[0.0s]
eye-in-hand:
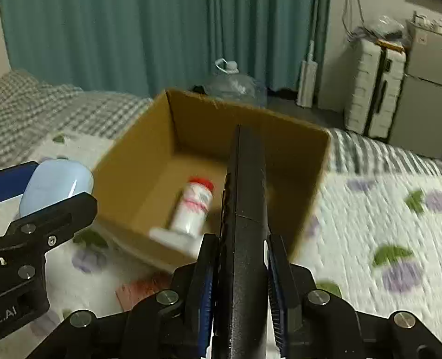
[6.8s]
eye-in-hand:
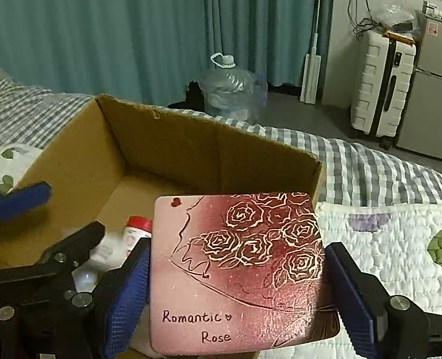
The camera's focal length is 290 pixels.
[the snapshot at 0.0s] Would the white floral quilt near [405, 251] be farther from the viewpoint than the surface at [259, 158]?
yep
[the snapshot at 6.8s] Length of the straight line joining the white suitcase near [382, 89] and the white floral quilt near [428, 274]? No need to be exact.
roughly 1.40 m
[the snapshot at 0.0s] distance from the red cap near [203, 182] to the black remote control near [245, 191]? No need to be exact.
roughly 0.25 m
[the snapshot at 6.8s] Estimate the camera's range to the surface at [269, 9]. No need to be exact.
roughly 1.71 m
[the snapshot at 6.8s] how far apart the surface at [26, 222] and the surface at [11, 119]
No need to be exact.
roughly 0.43 m
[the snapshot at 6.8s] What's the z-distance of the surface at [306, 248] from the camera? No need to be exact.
roughly 0.11 m
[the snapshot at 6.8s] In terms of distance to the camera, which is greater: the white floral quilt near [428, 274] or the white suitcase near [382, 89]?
the white suitcase
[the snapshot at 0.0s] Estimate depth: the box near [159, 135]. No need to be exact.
roughly 0.38 m
